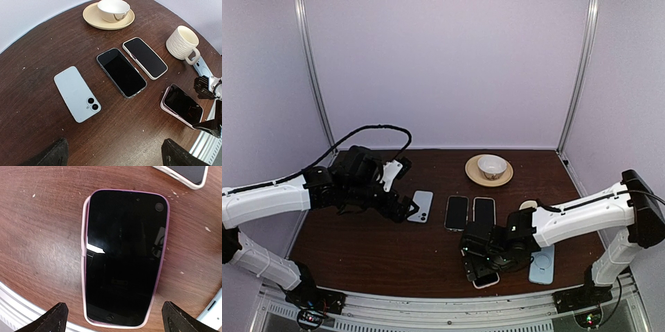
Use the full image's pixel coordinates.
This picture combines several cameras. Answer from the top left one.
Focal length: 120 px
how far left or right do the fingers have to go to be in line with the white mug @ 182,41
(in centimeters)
right: 20.8
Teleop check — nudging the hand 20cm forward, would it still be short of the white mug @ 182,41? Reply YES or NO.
YES
